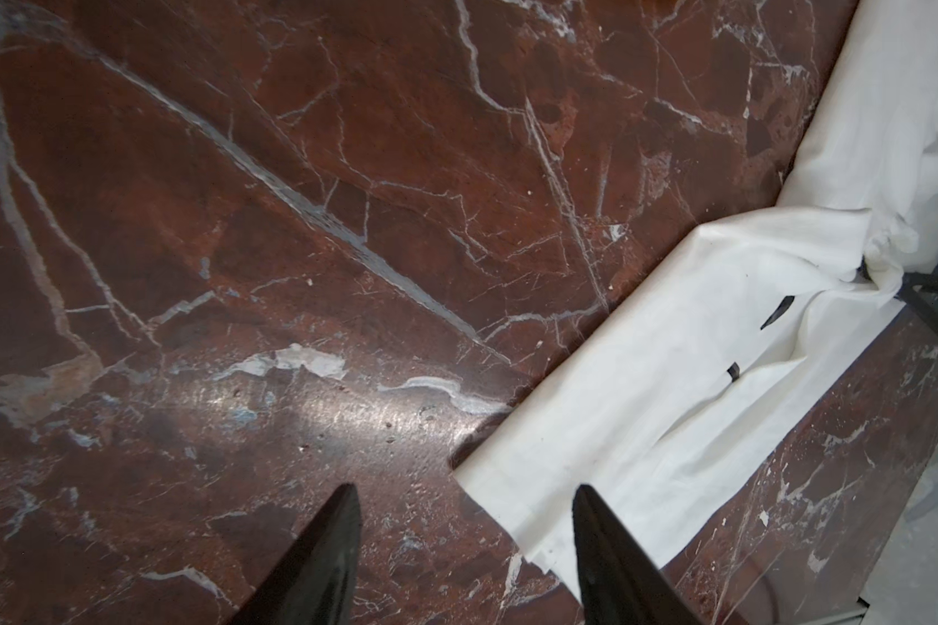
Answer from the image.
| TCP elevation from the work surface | 0.11 m |
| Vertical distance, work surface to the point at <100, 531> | 0.00 m |
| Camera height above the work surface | 0.18 m |
